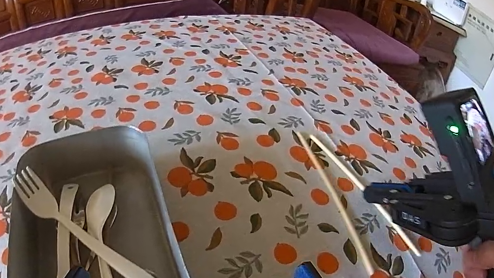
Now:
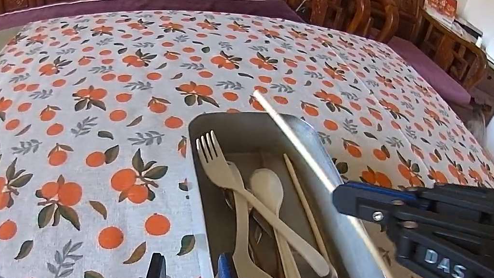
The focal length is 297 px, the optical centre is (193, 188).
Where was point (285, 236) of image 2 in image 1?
[102, 257]
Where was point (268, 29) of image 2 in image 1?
[164, 30]
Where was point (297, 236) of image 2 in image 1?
[116, 255]
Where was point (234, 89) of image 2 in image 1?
[104, 104]
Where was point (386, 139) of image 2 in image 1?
[278, 121]
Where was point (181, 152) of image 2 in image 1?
hidden
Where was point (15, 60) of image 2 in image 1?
out of view
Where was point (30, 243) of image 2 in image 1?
out of view
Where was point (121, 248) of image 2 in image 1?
out of view
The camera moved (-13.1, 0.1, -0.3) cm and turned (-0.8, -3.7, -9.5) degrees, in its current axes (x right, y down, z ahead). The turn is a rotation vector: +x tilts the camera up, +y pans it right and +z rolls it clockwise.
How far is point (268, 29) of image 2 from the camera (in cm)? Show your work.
Match in image 1: (164, 30)
Lens distortion: too large to triangulate
Depth ≈ 56.8 cm
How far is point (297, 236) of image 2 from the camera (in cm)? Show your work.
Match in image 1: (116, 255)
Lens distortion: too large to triangulate
Depth ≈ 21.7 cm
